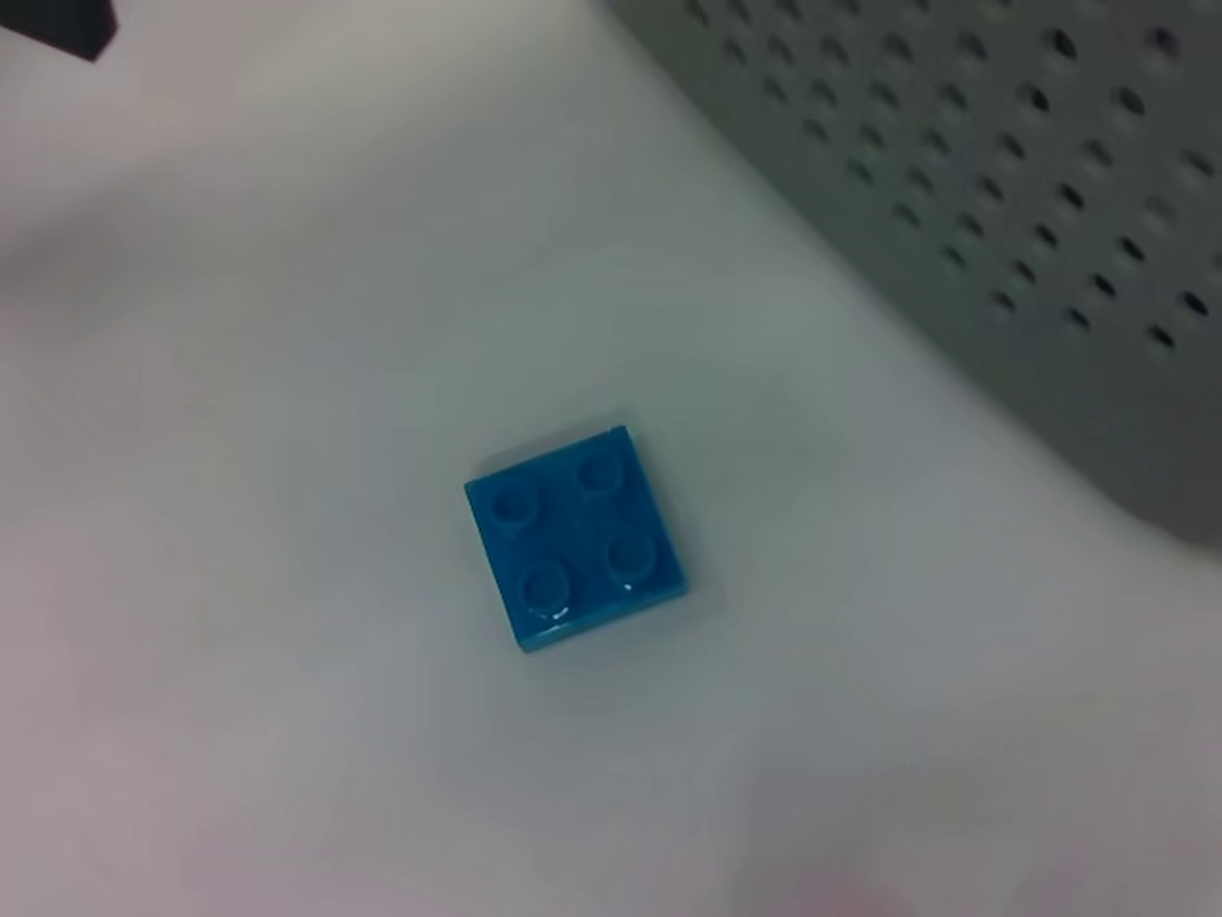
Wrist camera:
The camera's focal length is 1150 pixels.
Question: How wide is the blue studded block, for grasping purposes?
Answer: Approximately 0.032 m.

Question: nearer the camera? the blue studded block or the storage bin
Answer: That's the storage bin.

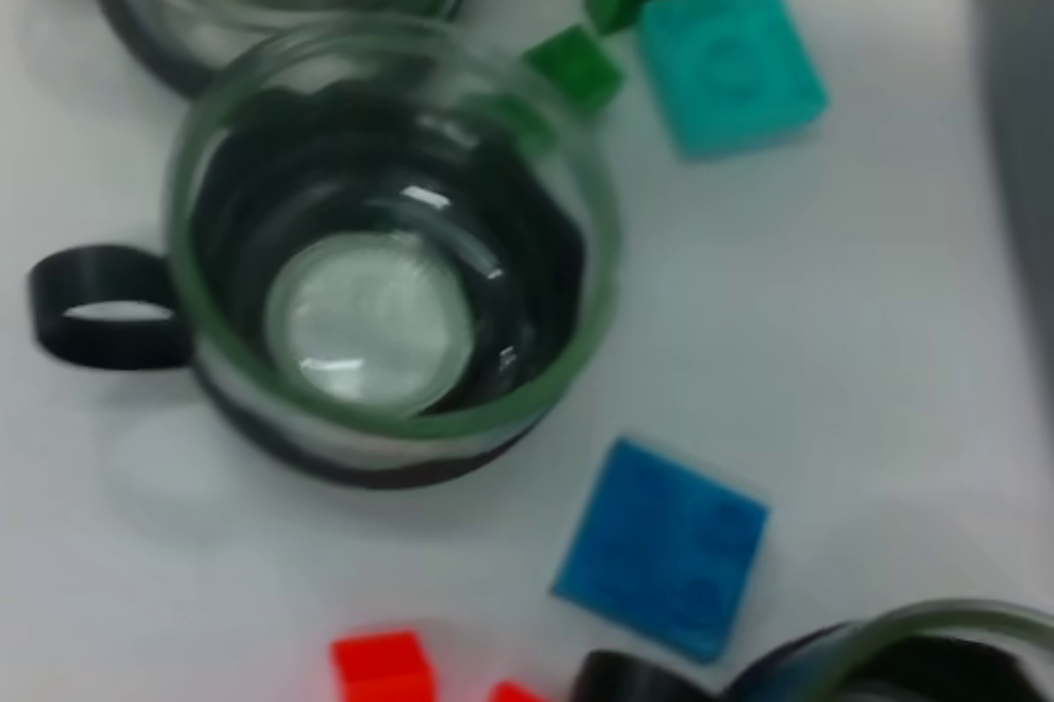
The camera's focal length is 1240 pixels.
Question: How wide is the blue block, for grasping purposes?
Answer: Approximately 0.032 m.

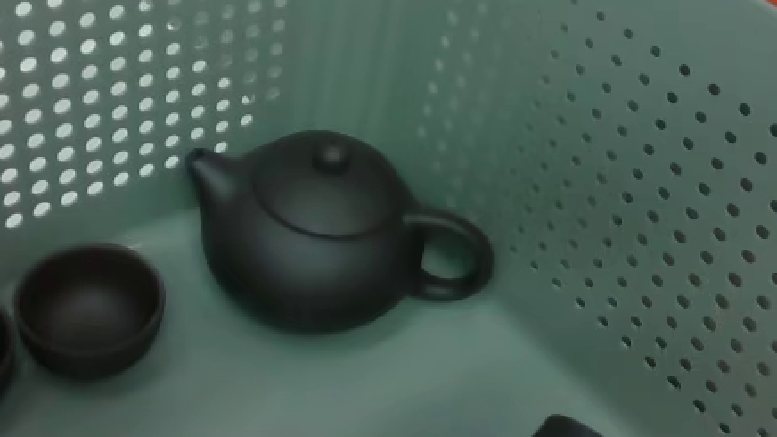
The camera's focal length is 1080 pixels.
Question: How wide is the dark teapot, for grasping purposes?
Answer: Approximately 0.088 m.

